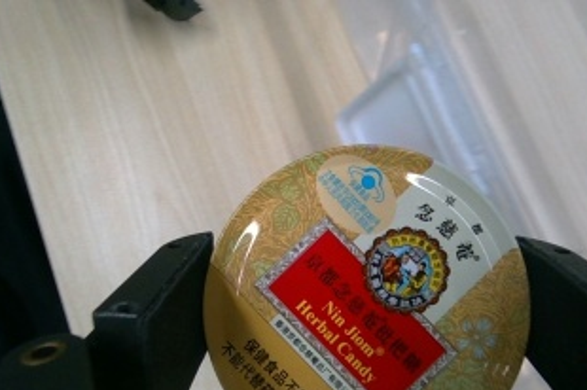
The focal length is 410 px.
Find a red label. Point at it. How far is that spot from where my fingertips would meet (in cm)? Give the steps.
Where the fingertips would meet: at (351, 250), depth ≈ 11.2 cm
Red label: at (377, 339), depth ≈ 7.5 cm
Ahead = object depth - fingertip depth = 7.5 - 11.2 = -3.7 cm
Right of the fingertips ≈ 0.2 cm
Down from the fingertips ≈ 1.4 cm
Distance = √(ahead² + right² + down²) = √((-3.7)² + 0.2² + 1.4²) = 4.0 cm
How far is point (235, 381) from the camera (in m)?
0.075
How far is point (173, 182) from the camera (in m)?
0.240
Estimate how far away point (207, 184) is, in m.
0.240
